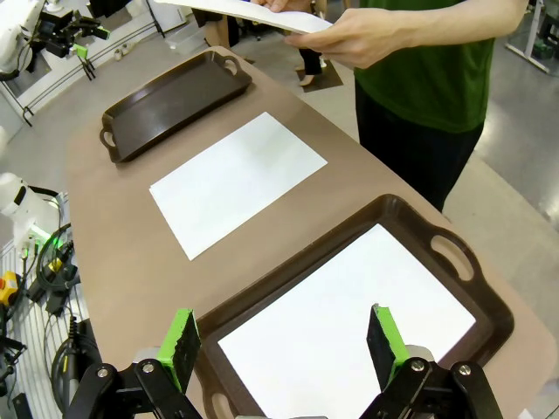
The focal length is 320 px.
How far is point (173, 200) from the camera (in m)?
0.583
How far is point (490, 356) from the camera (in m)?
0.312
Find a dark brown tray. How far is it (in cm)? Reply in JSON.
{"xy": [203, 83], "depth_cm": 78.7}
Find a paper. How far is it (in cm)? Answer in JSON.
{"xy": [239, 175], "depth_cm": 58.4}
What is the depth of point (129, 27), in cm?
340.4
